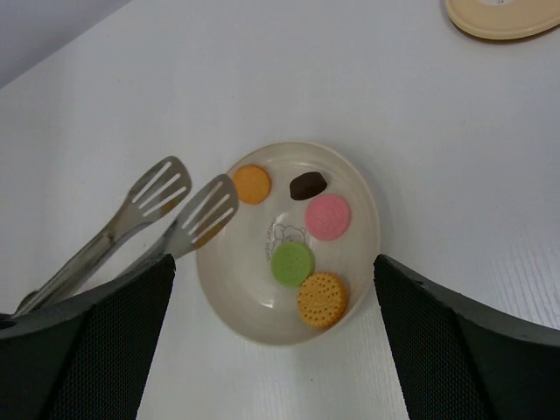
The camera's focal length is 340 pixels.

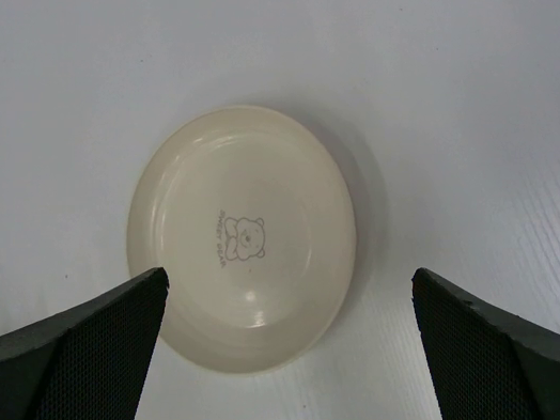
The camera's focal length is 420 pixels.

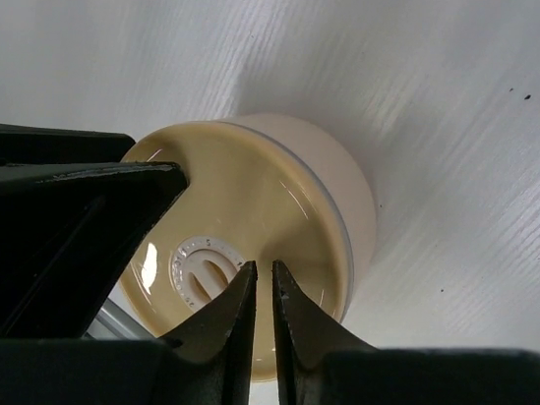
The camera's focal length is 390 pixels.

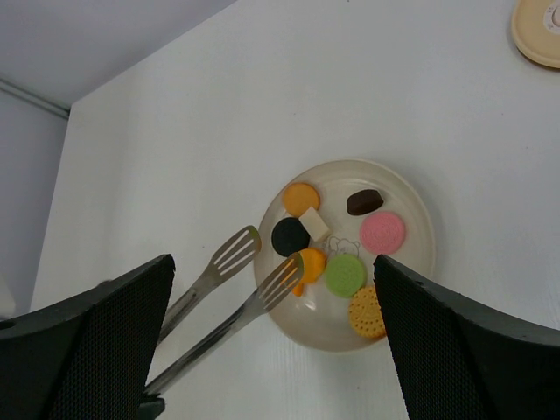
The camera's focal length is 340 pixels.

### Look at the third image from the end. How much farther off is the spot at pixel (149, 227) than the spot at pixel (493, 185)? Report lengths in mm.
Approx. 104 mm

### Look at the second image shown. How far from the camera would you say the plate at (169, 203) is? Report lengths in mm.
Approx. 353 mm

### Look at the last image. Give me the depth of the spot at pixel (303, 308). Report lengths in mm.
Approx. 370 mm

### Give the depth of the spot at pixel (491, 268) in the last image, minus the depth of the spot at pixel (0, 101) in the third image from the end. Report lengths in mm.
-196 mm

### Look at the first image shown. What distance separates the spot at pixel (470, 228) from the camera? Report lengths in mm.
Approx. 276 mm

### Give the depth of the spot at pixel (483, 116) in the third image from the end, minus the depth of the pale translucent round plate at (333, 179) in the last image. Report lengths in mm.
-130 mm

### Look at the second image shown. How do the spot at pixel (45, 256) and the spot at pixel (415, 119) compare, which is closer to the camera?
The spot at pixel (415, 119)

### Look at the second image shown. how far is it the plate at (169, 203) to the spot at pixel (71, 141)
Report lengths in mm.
Approx. 152 mm

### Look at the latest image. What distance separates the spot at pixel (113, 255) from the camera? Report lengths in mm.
Approx. 604 mm

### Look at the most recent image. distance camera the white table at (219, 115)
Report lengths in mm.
Approx. 543 mm

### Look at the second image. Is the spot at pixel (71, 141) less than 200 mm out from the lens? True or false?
False

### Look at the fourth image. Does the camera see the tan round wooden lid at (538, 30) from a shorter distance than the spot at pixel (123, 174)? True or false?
True

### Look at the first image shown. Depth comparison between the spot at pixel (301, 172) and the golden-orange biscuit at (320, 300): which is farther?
The spot at pixel (301, 172)

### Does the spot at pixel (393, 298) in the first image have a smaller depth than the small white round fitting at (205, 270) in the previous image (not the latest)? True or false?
True

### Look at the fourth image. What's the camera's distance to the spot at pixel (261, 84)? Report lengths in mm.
Approx. 507 mm

